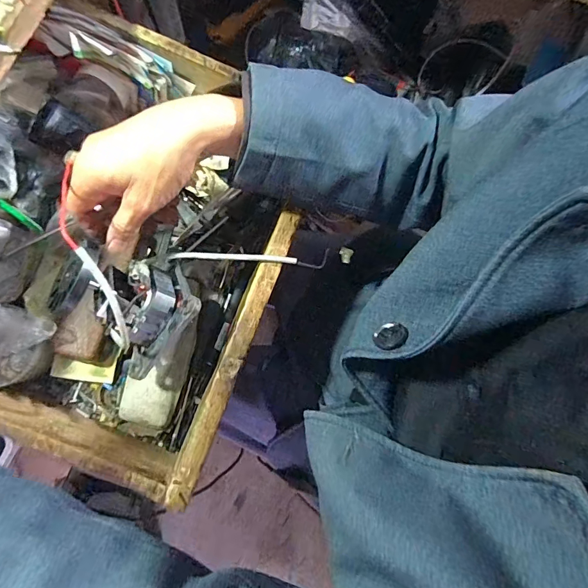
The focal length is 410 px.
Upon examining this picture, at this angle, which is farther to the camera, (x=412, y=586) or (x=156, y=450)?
(x=156, y=450)

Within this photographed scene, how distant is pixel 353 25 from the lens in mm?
621

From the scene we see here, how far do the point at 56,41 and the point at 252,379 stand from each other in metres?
0.454

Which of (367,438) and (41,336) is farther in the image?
(41,336)

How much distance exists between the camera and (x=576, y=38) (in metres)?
0.576

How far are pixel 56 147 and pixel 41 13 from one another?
0.400 ft

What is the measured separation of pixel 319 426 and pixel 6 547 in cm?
18.6

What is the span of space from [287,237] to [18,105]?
32.8cm

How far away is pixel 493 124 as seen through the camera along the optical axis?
315 millimetres

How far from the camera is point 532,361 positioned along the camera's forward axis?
10.16 inches

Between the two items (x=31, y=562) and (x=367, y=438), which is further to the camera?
(x=367, y=438)

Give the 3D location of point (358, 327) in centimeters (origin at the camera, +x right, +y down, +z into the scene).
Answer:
(4.2, 2.2, 29.3)

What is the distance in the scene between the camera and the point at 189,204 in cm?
46.8

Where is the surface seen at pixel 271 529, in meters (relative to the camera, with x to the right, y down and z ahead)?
(-0.058, 0.531, 0.989)

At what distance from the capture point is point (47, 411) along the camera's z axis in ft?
1.292

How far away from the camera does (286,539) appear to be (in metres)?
0.986

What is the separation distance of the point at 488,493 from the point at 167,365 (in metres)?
0.289

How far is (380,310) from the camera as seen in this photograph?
28.7cm

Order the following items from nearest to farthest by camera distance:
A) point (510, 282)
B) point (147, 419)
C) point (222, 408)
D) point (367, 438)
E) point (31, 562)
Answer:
point (31, 562) → point (510, 282) → point (367, 438) → point (222, 408) → point (147, 419)

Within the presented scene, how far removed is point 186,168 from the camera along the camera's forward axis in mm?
302

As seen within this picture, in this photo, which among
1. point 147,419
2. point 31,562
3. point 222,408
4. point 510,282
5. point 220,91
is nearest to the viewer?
point 31,562

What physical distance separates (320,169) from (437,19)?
463 millimetres

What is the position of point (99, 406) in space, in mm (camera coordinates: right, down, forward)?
(-208, 118, 432)
